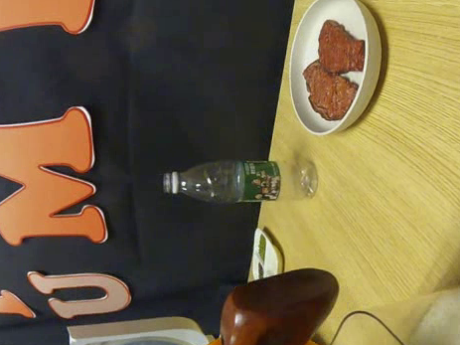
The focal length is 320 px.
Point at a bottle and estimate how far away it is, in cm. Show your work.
Location: (236, 181)
Edge pixels: (164, 181), (316, 181)
Size in pixels = 316 - 164 = 152 px
Real size ~ 22.0 cm
Distance from the camera = focal length * real size / size in pixels = 320 * 22.0 / 152 = 46.3 cm
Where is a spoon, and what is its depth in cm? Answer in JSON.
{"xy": [276, 322], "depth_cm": 8.3}
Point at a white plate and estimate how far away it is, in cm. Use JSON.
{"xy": [305, 62], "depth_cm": 43.6}
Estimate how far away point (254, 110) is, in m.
0.670
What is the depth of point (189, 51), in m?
0.560
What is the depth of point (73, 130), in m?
0.581
